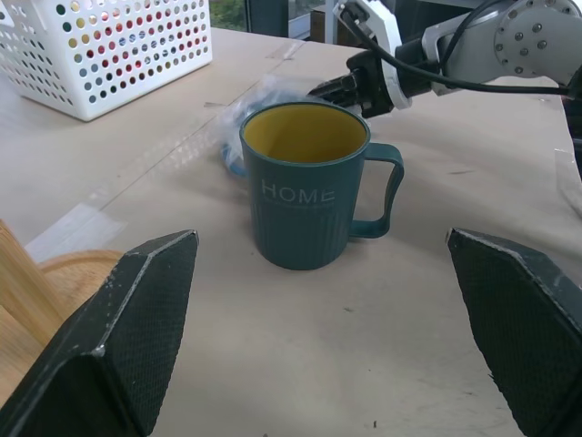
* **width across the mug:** 3.9 inches
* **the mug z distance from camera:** 10.5 inches
